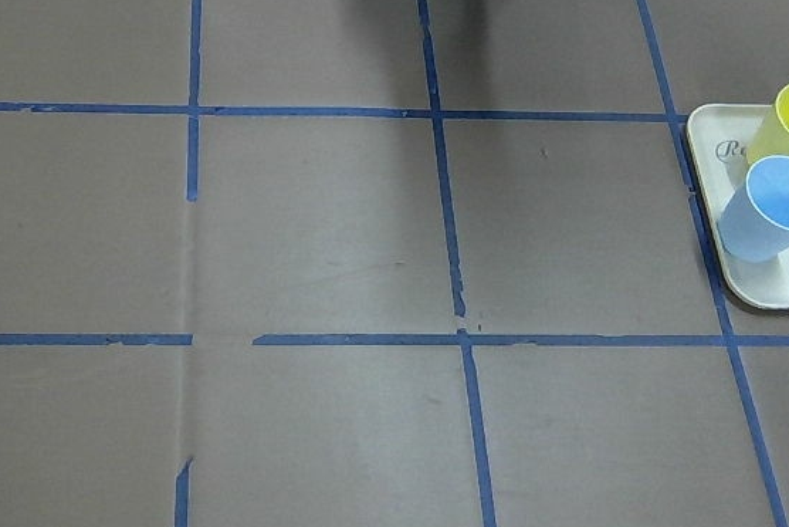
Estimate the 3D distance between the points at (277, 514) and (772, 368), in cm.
45.2
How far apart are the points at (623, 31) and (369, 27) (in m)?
0.269
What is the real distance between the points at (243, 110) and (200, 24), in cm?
11.3
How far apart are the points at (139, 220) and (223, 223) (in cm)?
7.7
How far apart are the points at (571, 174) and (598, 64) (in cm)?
14.6
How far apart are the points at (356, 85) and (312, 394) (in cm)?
32.4
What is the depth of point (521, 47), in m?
1.033
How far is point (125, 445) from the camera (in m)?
0.802
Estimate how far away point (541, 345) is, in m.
0.865
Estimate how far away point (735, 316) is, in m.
0.885
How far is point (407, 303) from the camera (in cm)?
87.5
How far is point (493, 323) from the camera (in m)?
0.870
